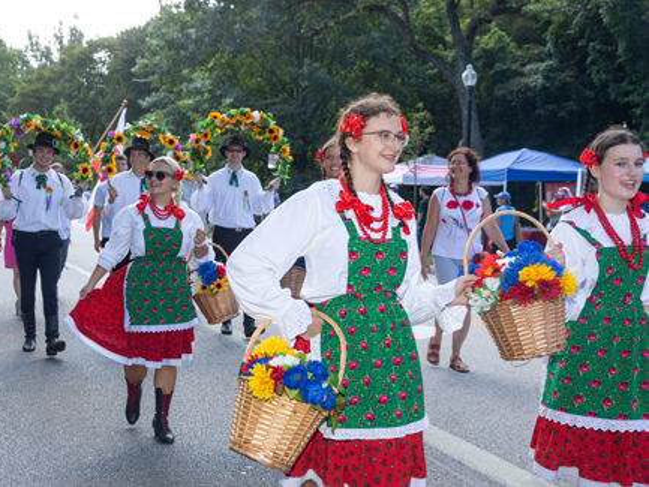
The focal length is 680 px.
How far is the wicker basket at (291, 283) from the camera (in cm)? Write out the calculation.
Endpoints: (300, 266), (293, 297)
True span: about 29.5 cm
Apparent span = sqrt((300 - 293)^2 + (297 - 266)^2) = 32 px
Distance from the camera = focal length * true span / apparent span = 680 * 29.5 / 32 = 626.9 cm
